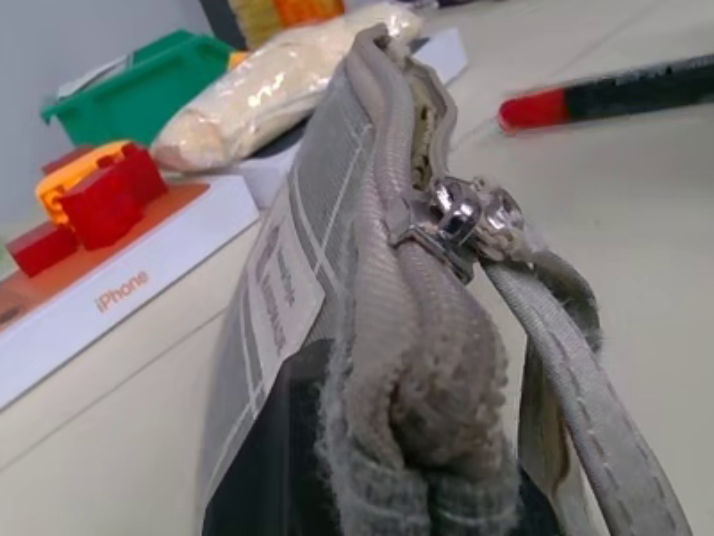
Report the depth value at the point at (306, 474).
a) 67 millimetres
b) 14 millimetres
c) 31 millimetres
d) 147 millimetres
a)
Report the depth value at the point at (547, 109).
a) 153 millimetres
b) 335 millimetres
b)
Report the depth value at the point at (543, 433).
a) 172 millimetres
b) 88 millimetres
b)
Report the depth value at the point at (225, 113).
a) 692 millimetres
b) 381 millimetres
b)
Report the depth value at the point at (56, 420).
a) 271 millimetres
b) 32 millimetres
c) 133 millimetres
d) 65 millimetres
a)
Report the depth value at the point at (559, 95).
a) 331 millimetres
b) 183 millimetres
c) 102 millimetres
a)
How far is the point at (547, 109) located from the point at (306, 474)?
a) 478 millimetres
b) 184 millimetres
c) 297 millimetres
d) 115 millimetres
c)
